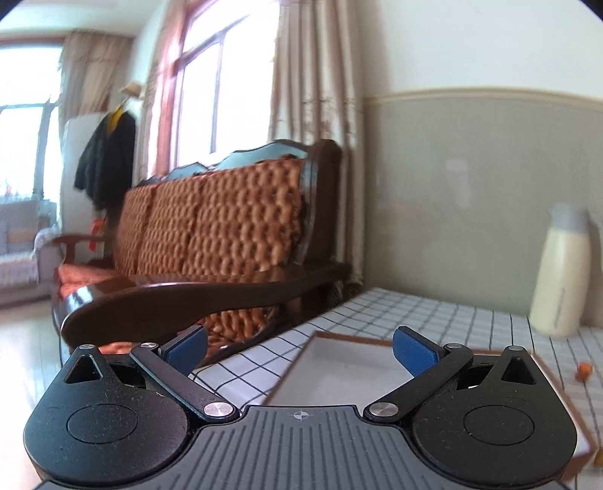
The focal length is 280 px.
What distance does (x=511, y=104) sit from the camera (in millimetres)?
477

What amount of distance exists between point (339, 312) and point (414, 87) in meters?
0.66

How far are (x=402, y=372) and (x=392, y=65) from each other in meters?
0.83

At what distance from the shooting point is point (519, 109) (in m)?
0.47

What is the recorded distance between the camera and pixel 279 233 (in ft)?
2.33

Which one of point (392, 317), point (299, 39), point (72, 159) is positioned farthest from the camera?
point (72, 159)

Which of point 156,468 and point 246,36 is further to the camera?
point 246,36

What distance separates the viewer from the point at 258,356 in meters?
0.39

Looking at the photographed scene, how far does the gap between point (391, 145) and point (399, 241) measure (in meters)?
0.27

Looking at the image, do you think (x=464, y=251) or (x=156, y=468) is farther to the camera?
(x=464, y=251)

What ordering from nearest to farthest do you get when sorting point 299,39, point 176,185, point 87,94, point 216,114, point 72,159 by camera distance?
point 299,39, point 176,185, point 216,114, point 72,159, point 87,94

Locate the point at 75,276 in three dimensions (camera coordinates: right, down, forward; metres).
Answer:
(-1.180, 0.079, 1.120)

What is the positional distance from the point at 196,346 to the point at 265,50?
4.660 feet

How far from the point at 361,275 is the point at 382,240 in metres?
0.12

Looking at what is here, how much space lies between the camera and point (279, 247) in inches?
27.58

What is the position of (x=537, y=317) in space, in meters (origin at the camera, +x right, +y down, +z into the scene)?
(0.490, 0.118, 0.423)

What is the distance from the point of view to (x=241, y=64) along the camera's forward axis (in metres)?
1.20

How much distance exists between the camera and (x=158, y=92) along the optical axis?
1516mm

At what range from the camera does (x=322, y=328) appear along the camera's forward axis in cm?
49.6

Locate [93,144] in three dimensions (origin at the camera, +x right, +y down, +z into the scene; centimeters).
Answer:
(-162.9, -91.0, 162.5)

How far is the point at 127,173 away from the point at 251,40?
129.1 centimetres

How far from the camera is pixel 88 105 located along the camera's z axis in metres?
2.21

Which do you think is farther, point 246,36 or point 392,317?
point 246,36
